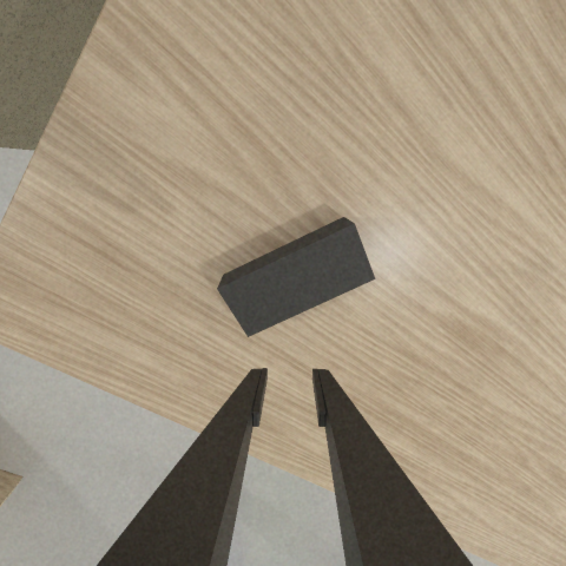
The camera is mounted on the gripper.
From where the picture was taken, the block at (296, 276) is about 234 millimeters away.
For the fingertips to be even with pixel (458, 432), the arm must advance 221 millimeters.
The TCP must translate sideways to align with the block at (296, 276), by 5 millimeters to the right.
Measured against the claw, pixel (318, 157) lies right.
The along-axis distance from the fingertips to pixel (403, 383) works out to 195 millimeters.
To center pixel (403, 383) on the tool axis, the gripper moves 136 millimeters to the right and 117 millimeters down.
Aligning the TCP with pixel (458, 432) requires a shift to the right.
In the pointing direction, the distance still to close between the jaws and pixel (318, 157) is 134 millimeters.
